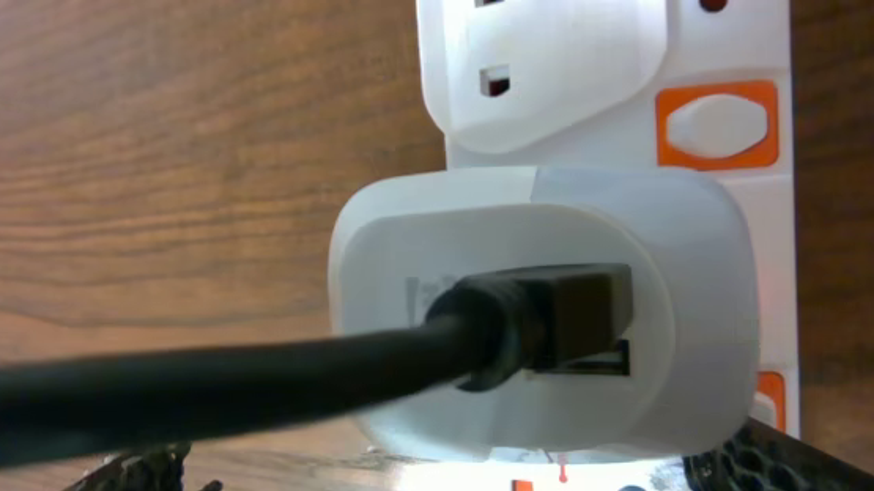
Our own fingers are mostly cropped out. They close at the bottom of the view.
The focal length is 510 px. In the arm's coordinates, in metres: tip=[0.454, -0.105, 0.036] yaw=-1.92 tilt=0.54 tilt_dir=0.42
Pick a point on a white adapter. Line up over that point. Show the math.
White adapter: pixel (437, 227)
Going straight down, the gripper lands at: (488, 397)
Gap right in the picture ≈ 0.008 m (measured in the arm's xy plane; from this camera angle, the point appears left of the landing spot)
Gap up in the picture ≈ 0.045 m
Picture right, in the arm's axes = (cos(yaw), sin(yaw)) = (cos(-1.92), sin(-1.92)) = (-0.342, -0.940)
Picture up, in the arm's axes = (-sin(yaw), cos(yaw)) = (0.940, -0.342)
Move = gap right × picture right + gap up × picture up = 0.008 × (-0.342, -0.940) + 0.045 × (0.940, -0.342) = (0.040, -0.023) m
New position = tip + move = (0.454, -0.105) + (0.040, -0.023) = (0.494, -0.128) m
Length of the move = √(0.040² + (-0.023)²) = 0.046 m
Lined up before the move (within 0.02 m)? 0.046 ≥ 0.02, so no
